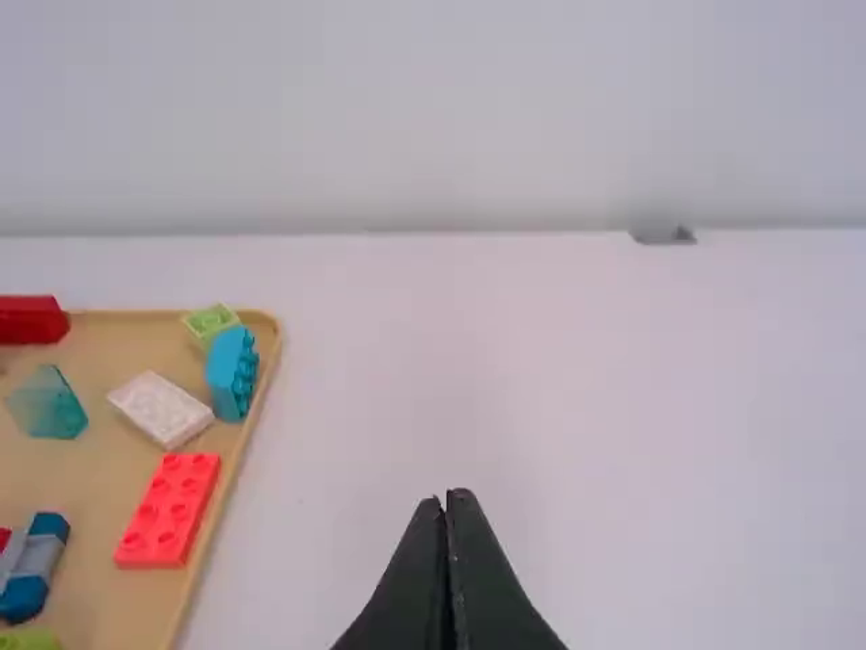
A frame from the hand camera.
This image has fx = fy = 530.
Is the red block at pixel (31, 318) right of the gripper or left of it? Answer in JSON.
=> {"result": "left"}
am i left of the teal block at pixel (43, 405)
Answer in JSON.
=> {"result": false}
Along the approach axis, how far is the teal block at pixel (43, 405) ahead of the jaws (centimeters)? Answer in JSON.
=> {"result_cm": 19}
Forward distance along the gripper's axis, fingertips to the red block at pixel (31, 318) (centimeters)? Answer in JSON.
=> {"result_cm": 28}
